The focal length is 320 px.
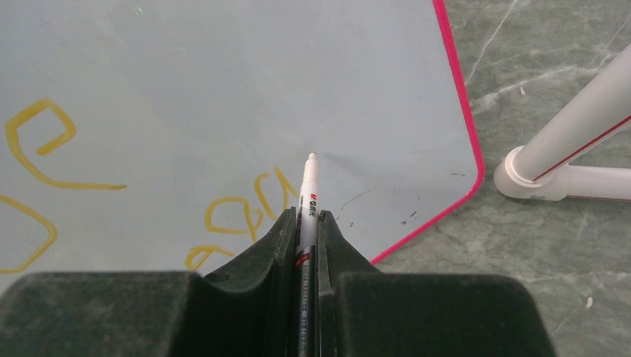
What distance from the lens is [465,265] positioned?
0.890ft

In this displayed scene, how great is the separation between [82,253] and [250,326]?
0.165 metres

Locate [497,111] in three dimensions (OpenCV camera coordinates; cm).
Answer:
(16.6, -6.2, 30.2)

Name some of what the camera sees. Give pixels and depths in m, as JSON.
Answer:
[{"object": "slim white marker", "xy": [308, 185], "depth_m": 0.160}, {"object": "board", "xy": [298, 75], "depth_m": 0.165}]

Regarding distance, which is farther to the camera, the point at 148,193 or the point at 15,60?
the point at 148,193

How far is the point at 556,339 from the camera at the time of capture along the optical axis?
9.56 inches

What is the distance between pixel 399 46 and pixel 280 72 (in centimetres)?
6.6

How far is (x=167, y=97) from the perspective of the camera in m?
0.152

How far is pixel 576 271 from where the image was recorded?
25.2 centimetres

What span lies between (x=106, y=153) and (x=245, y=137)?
0.067m

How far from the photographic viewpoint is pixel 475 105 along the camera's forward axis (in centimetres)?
30.7

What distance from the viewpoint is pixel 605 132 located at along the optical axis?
14.8 cm

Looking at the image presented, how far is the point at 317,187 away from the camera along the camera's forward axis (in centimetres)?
16.1

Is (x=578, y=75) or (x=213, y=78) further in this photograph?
(x=578, y=75)

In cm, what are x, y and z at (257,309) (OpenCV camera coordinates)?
(-1.3, 2.6, 6.3)

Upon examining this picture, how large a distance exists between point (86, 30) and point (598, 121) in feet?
0.734

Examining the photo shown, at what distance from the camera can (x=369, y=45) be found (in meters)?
0.167

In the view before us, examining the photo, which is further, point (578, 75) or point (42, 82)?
point (578, 75)
